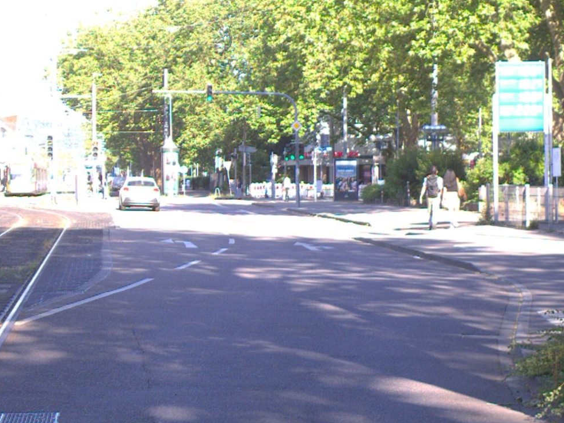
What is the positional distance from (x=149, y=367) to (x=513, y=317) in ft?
24.3

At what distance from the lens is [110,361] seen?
657 inches

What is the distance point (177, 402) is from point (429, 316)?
371 inches

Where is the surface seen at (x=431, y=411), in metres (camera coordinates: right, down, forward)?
(1.00, 1.33, 13.23)

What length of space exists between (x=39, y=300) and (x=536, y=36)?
43567mm

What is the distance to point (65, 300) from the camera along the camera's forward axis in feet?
79.1

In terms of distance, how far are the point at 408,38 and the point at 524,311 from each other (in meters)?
45.3

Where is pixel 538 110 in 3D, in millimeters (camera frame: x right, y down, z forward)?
(6916, -2707, 53448)

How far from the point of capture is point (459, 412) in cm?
1326

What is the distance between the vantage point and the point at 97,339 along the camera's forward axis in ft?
61.9

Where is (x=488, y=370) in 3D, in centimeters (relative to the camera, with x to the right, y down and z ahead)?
(170, 131, 1636)

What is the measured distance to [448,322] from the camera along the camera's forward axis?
846 inches

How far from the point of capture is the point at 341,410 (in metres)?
13.3

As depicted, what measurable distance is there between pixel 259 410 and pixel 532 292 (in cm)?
1423

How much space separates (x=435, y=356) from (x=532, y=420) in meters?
4.84

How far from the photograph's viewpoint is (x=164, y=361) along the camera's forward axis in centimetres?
1693

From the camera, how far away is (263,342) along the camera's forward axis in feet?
62.3

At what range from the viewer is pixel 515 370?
16.4 m
